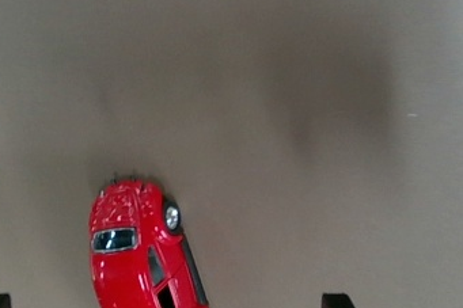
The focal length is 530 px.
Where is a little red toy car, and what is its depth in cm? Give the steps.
Position in the image: (150, 292)
Edges: (96, 294), (193, 262)
Size in pixels = √((193 − 96)² + (294 − 262)²) = 102 px
Physical size ≈ 4.2 cm
Depth = focal length × physical size / size in pixels = 530 × 4.2 / 102 = 21.8 cm
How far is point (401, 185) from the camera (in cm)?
19.2
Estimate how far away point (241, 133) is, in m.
0.210
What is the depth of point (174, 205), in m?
0.228
